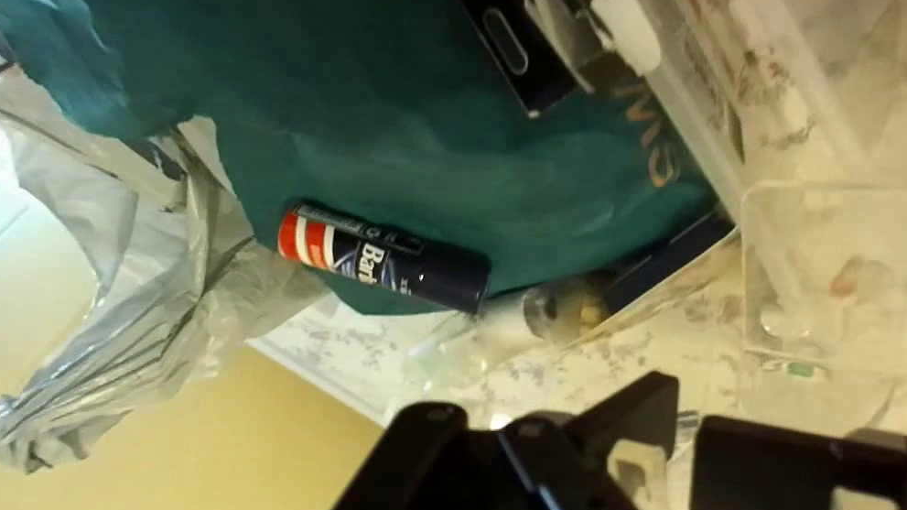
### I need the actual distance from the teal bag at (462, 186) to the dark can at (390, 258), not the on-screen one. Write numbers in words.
seventy-three millimetres

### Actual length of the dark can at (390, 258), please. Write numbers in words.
one hundred twenty-six millimetres

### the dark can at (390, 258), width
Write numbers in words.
thirty-six millimetres

